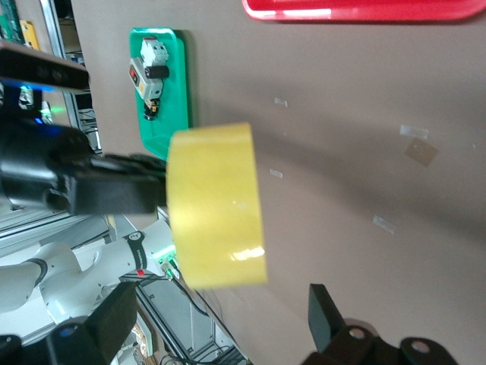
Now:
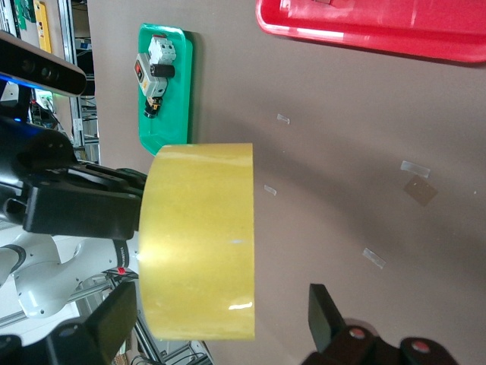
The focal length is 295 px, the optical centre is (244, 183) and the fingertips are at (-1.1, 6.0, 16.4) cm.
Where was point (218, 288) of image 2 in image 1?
[235, 243]
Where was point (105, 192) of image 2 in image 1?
[128, 177]
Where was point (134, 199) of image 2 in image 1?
[153, 180]
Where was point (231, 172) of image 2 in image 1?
[235, 150]
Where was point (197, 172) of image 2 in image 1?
[207, 153]
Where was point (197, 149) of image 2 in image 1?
[204, 133]
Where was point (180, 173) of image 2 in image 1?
[194, 155]
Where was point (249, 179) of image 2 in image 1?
[250, 154]
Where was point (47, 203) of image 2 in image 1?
[84, 190]
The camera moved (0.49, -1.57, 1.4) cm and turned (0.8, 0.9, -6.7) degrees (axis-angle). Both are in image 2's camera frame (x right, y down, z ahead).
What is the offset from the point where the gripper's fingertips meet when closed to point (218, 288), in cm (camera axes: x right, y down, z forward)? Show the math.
Match in image 1: (235, 243)
Lens distortion: small
With the camera's turn undone = (235, 243) rotated by (-0.8, -0.9, 6.7) degrees = (223, 246)
Disparity in y = 246 - 288 = -42 px
Pixels from centre = 246 - 183 = 63 px
Depth = (focal length * move down - pixels from centre * move ahead) / disparity = (295 * (-1.57) - 63 * 1.4) / (-42) = (-463.15 - 88.2) / (-42) = -551.35 / (-42) = 13.1 cm
Right of the camera = (x - centre x) * depth / focal length = (218 - 244) * 13.1 / 295 = -1.2 cm
Down from the camera = (y - centre y) * depth / focal length = (288 - 183) * 13.1 / 295 = 4.7 cm
From the fingertips = (right, down, depth) - fingertips = (-1.2, 4.7, 13.1) - (-1.1, 6.0, 16.4) = (-0.1, -1.3, -3.3) cm
Would closing now pinch that exact spot? maybe
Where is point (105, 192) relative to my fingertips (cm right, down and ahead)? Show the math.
Match in image 1: (128, 177)
Lens distortion: small
With the camera's turn undone = (128, 177) rotated by (-0.8, -0.9, 6.7) degrees = (124, 167)
Disparity in y = 167 - 192 = -25 px
Pixels from centre = 167 - 183 = -16 px
Depth = (focal length * move down - pixels from centre * move ahead) / disparity = (295 * (-1.57) - (-16) * 1.4) / (-25) = (-463.15 - (-22.4)) / (-25) = -440.75 / (-25) = 17.6 cm
Right of the camera = (x - centre x) * depth / focal length = (105 - 244) * 17.6 / 295 = -8.3 cm
Down from the camera = (y - centre y) * depth / focal length = (192 - 183) * 17.6 / 295 = 0.5 cm
From the fingertips = (right, down, depth) - fingertips = (-8.3, 0.5, 17.6) - (-1.1, 6.0, 16.4) = (-7.2, -5.5, 1.2) cm
Would closing now pinch that exact spot? no
